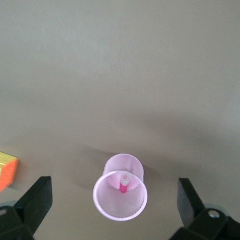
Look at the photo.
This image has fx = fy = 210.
The straight-line distance between the gripper tips and the pink marker at (123, 184) is 29 cm.
In the end effector frame, the vertical misalignment between the approach axis and the pink cup at (120, 196) is 14 cm down.
To be level with the pink cup at (120, 196), the gripper must still advance 26 cm.
